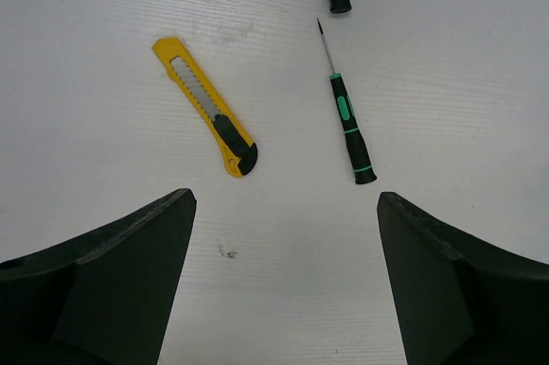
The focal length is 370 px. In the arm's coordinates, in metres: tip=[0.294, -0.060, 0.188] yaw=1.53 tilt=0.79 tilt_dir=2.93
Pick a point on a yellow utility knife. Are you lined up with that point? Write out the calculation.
Yellow utility knife: pixel (237, 145)
Where the gripper would land, going straight down: (260, 155)
Offset right in the picture: about -0.019 m
Offset up in the picture: about 0.010 m
Picture right, in the arm's axes = (cos(yaw), sin(yaw)) = (cos(1.53), sin(1.53)) = (0.041, 0.999)
Picture up, in the arm's axes = (-sin(yaw), cos(yaw)) = (-0.999, 0.041)
Move = offset right * picture right + offset up * picture up = -0.019 * (0.041, 0.999) + 0.010 * (-0.999, 0.041) = (-0.011, -0.019) m
Target = tip + move = (0.294, -0.060) + (-0.011, -0.019) = (0.283, -0.079) m
Length of the move = sqrt((-0.011)^2 + (-0.019)^2) = 0.022 m
Lined up (within 0.02 m)? 0.022 >= 0.02, so no
